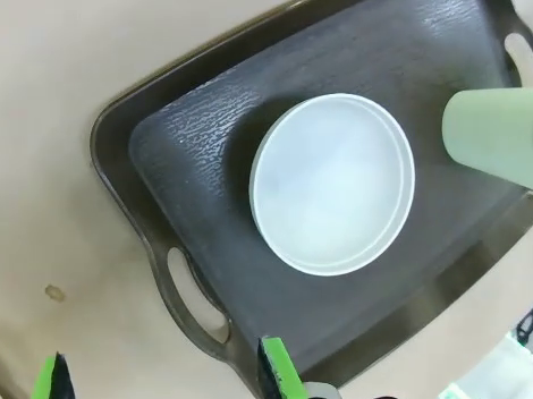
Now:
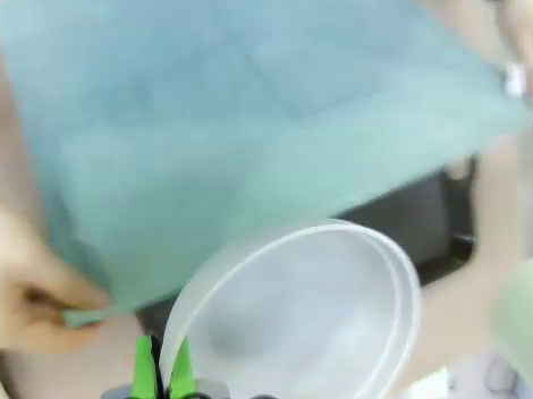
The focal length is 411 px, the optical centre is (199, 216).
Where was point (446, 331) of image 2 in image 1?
out of view
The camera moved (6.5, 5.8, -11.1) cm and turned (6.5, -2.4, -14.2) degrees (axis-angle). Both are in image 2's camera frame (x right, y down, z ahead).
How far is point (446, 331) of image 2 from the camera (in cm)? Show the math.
In image 1: out of view, so can't triangulate
Depth ≈ 46.3 cm
